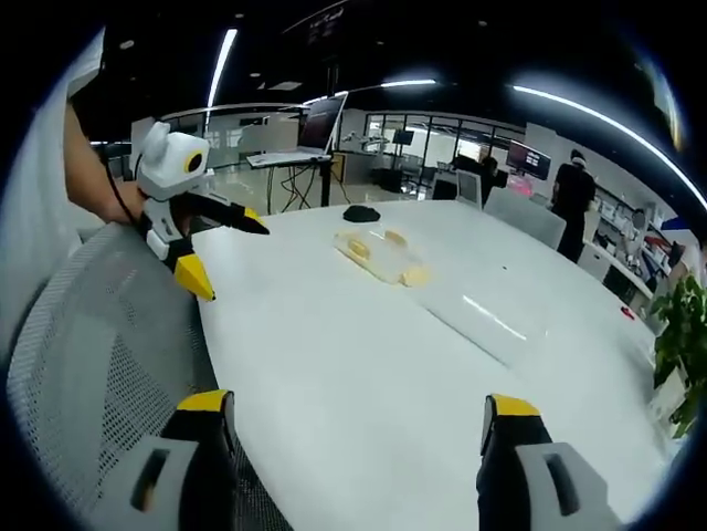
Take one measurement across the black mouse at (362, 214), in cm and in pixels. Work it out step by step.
True size ≈ 9.5 cm
Opposite edges: (344, 211), (379, 217)
Apparent size = √((379 − 344)² + (217 − 211)²) = 36 px
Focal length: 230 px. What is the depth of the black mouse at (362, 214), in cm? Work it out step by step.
Depth = focal length × true size / apparent size = 230 × 9.5 / 36 = 60.7 cm
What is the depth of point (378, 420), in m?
0.184
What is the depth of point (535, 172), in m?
1.962
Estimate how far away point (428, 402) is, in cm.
20.3
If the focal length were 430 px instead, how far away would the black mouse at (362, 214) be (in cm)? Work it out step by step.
Depth = focal length × true size / apparent size = 430 × 9.5 / 36 = 113.5 cm
